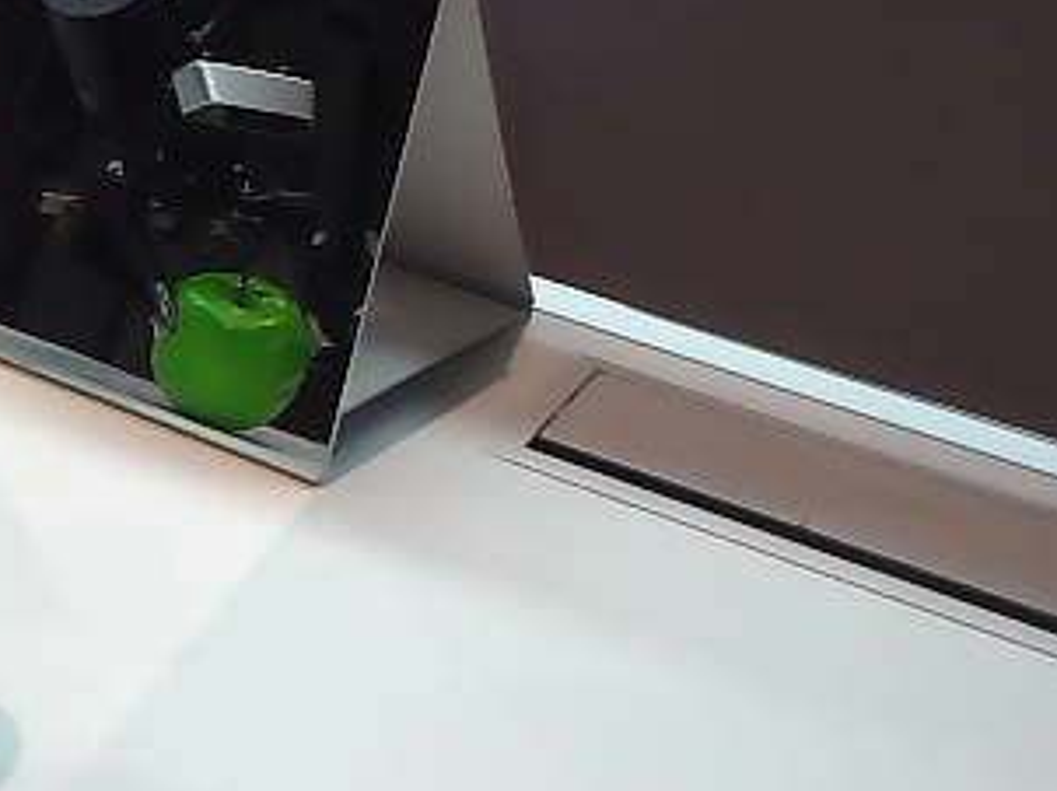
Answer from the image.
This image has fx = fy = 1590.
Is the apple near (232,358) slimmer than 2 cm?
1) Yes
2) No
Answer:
2)
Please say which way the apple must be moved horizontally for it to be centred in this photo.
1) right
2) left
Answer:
1)
